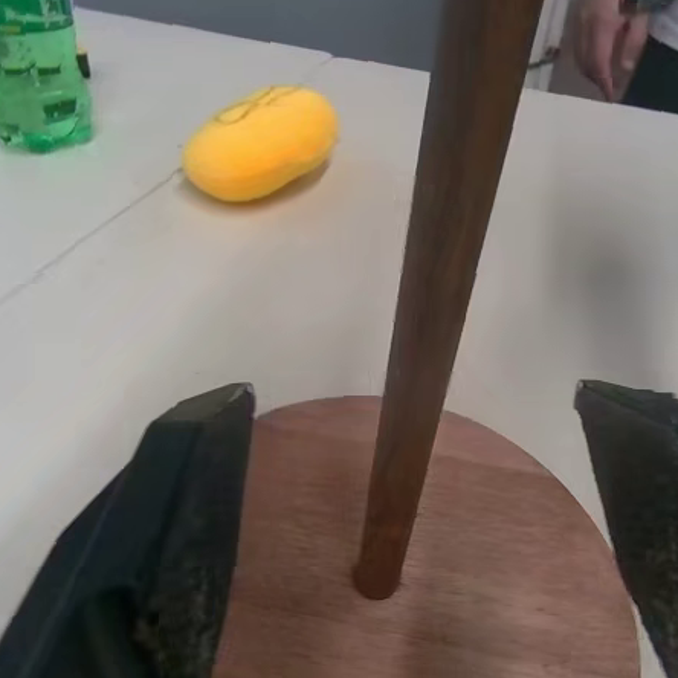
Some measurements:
The depth at the yellow plush toy is 33 cm.
Side to side, the width of the yellow plush toy is about 5 cm.
